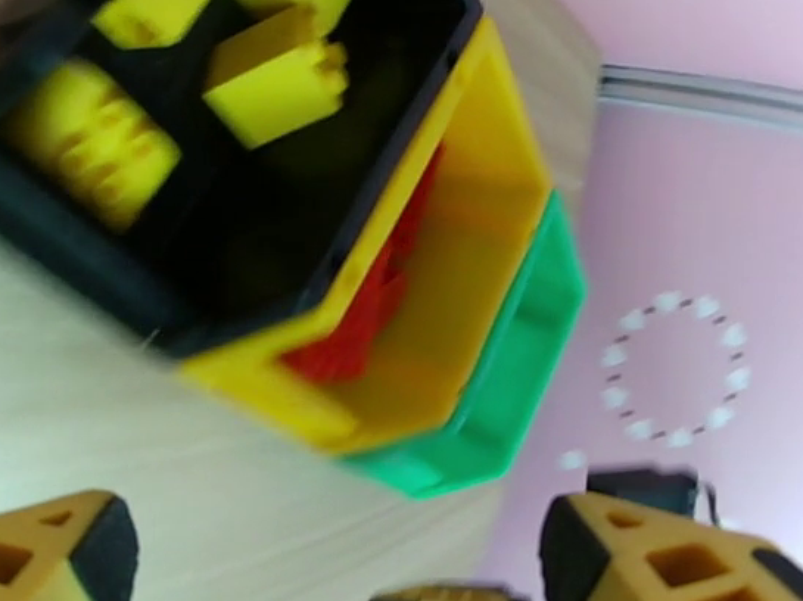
Judging by the picture, is the yellow lego at pixel (277,80) right of the gripper or left of it?
a. right
b. left
b. left
In camera depth, does carrying the yellow bin at pixel (485,204) to the black container at pixel (245,237) take it farther from the lens or closer to the lens?
a. farther
b. closer
b. closer
From the yellow lego at pixel (277,80), in which camera directions and by how much does the black container at pixel (245,237) lie? Left/right, up/down, forward/back please.
a. left 1 centimetre, down 6 centimetres and forward 0 centimetres
b. left 1 centimetre, up 6 centimetres and forward 0 centimetres
a. left 1 centimetre, down 6 centimetres and forward 0 centimetres
With the yellow bin at pixel (485,204) as the goal, is the required motion of the black container at pixel (245,237) to the left or to the right in the image?
a. right
b. left
a. right
Using the yellow bin at pixel (485,204) as the anchor, which vertical direction in the image is the yellow lego at pixel (277,80)? Select up or down.
a. down
b. up
b. up
